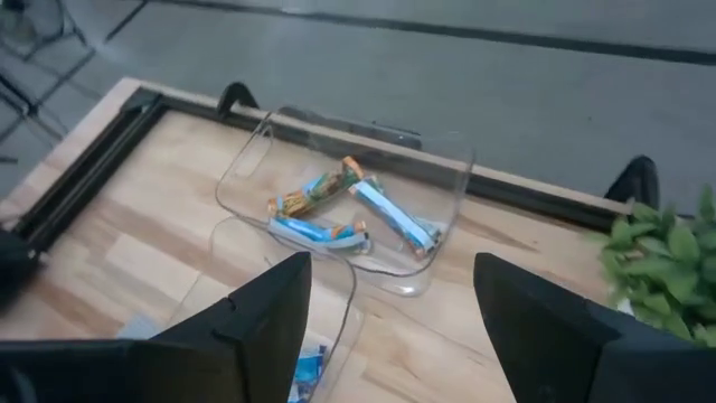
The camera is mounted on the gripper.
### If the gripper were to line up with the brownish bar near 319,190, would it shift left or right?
left

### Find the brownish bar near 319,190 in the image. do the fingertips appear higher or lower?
lower

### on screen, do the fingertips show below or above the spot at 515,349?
above

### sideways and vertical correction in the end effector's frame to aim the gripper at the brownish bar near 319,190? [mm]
left by 63mm; down by 96mm

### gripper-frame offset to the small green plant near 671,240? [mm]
right by 228mm; down by 67mm; forward by 152mm

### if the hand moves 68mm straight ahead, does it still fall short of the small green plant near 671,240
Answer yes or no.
yes

